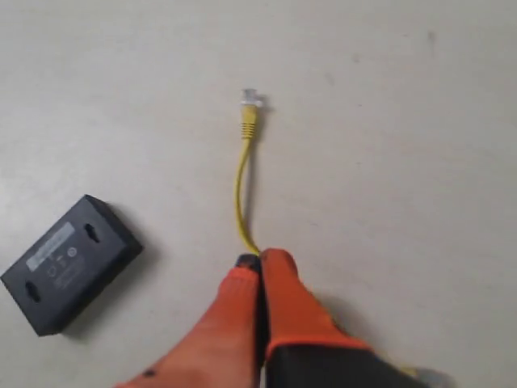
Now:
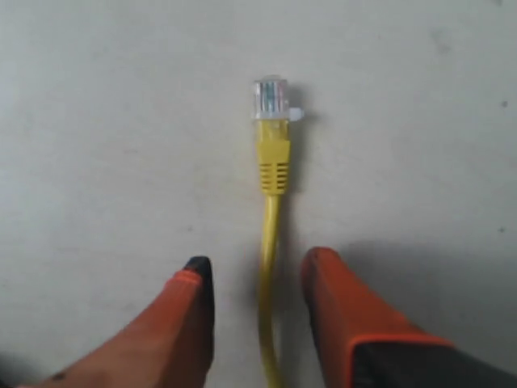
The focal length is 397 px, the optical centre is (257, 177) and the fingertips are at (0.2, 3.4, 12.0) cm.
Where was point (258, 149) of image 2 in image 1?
[241, 116]
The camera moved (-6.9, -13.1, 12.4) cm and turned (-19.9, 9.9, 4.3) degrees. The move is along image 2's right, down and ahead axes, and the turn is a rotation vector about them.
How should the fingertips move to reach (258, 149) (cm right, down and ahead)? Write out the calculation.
Match in image 1: (241, 116)
Lens distortion: small
Corrected for the turn = (241, 116) rotated by (19.9, -9.9, -4.3) degrees = (153, -39)
Disparity in y = -39 - 149 = -188 px
Pixels from centre = -39 - 177 = -216 px
Depth = (focal length × move down - pixels from centre × move ahead) / disparity = (397 × (-13.1) - (-216) × 12.4) / (-188) = (-5200.7 - (-2678.4)) / (-188) = -2522.3 / (-188) = 13.4 cm
Right of the camera = (x - centre x) × depth / focal length = (258 - 257) × 13.4 / 397 = 0.0 cm
Down from the camera = (y - centre y) × depth / focal length = (149 - 177) × 13.4 / 397 = -0.9 cm
From the fingertips = (right, down, depth) - fingertips = (0.0, -0.9, 13.4) - (0.2, 3.4, 12.0) = (-0.2, -4.3, 1.4) cm
Would closing now pinch that exact spot? no
